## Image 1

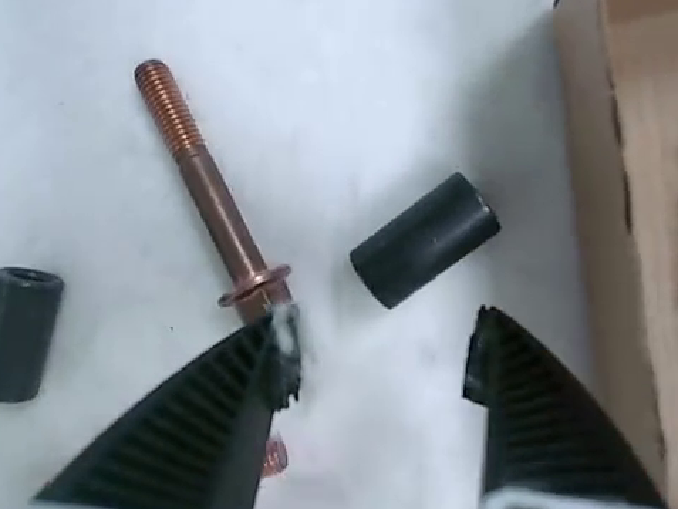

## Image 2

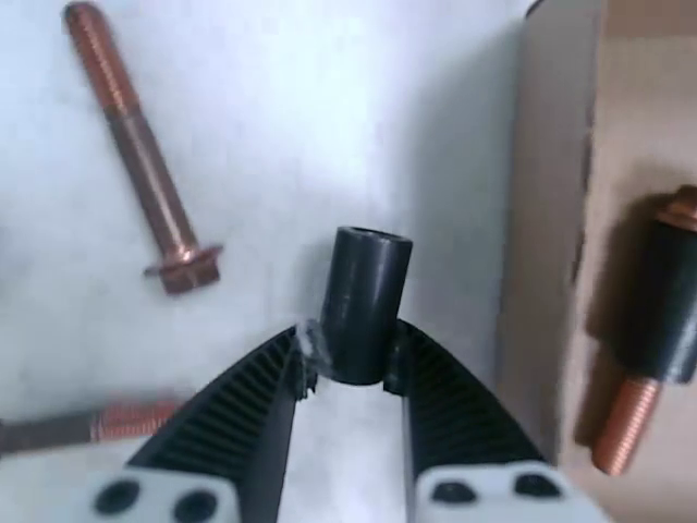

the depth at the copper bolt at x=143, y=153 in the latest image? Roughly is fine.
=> About 12 cm
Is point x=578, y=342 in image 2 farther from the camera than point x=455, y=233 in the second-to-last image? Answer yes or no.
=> No
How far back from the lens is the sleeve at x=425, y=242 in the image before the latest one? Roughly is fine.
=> About 16 cm
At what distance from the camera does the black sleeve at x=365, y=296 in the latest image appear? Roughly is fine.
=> About 11 cm
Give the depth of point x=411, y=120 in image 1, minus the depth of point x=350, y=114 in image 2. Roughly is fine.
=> 4 cm
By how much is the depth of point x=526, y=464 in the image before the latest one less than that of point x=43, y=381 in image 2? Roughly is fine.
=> 6 cm
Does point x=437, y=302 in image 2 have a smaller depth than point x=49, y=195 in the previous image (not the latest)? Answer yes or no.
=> Yes
